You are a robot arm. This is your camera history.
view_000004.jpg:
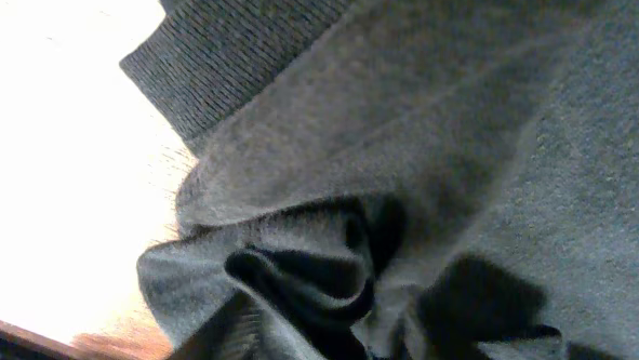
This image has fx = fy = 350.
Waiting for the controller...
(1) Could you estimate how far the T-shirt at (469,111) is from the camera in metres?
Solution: 0.075
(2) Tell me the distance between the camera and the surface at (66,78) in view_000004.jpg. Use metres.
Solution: 0.095
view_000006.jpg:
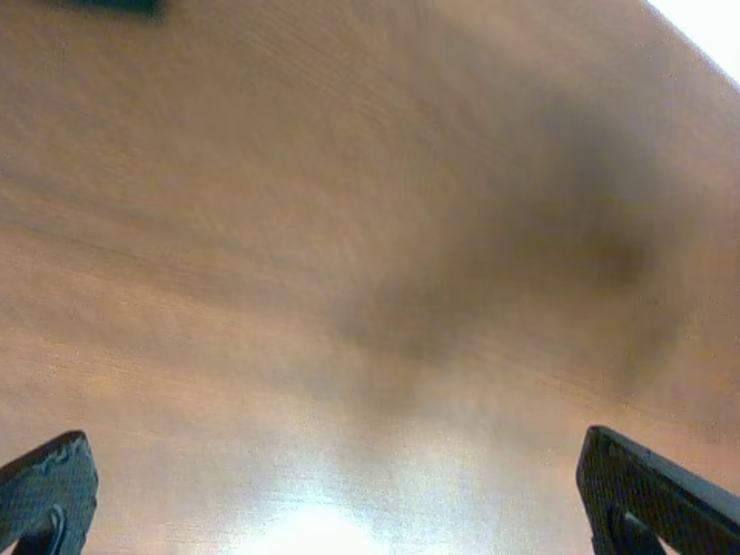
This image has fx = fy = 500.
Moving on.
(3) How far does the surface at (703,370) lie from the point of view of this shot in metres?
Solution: 0.617
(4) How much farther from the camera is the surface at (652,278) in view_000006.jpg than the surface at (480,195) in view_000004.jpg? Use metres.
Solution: 0.474
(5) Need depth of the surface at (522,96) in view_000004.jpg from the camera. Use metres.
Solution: 0.073
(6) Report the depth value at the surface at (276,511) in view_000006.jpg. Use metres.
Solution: 0.362
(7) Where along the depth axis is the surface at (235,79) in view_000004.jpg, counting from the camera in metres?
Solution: 0.084
